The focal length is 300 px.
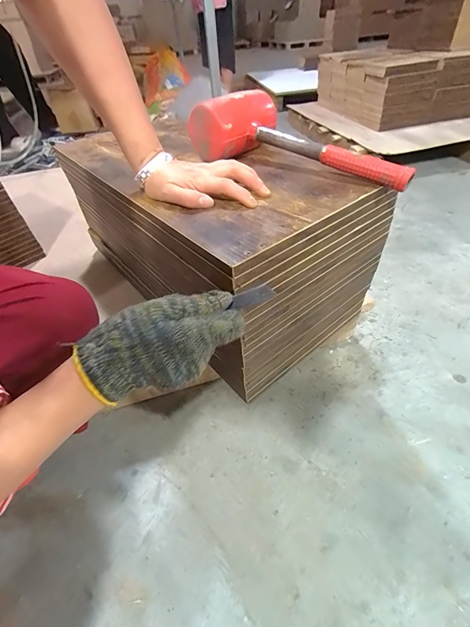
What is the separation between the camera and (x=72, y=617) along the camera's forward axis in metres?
0.398

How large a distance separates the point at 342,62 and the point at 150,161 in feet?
6.797

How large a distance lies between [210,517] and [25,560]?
0.928 ft

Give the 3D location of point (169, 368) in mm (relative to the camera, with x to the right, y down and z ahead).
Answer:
(-50, 42, 227)

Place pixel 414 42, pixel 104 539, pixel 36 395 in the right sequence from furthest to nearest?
pixel 414 42
pixel 104 539
pixel 36 395

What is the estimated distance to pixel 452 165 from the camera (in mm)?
1374

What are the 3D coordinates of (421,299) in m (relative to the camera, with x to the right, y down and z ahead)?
(0.486, -0.036, 0.771)

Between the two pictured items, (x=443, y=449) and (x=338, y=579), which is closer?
(x=338, y=579)

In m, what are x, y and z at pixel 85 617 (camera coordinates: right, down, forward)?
(-0.200, 0.407, 0.397)

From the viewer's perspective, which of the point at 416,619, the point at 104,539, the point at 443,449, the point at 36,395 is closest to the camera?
the point at 36,395

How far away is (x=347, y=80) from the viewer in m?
1.705

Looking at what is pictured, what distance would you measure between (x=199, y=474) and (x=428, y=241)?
96.8cm

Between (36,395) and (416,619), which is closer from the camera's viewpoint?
(36,395)

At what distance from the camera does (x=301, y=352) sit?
46.3 centimetres

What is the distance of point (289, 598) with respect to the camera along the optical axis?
1.294 feet

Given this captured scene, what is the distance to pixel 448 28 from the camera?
5.372ft

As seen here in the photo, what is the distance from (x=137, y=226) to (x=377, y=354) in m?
0.559

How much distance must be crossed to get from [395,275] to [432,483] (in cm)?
55.3

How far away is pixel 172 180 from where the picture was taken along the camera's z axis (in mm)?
352

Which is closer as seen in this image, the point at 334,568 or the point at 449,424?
the point at 334,568

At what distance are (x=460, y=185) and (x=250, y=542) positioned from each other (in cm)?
151.2

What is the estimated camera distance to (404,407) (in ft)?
1.855

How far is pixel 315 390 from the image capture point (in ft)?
1.982
